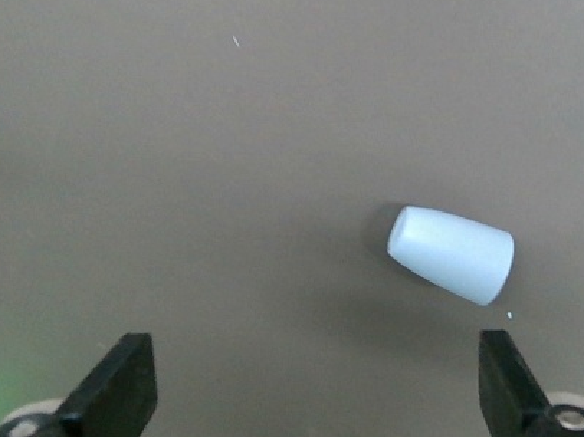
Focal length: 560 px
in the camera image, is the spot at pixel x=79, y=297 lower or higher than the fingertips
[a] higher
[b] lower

a

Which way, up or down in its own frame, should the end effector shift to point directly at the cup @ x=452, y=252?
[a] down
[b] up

a

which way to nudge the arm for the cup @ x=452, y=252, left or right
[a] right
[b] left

a

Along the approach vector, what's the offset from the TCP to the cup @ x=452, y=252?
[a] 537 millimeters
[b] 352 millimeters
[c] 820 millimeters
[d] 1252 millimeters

b

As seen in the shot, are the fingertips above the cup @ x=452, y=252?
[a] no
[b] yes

a

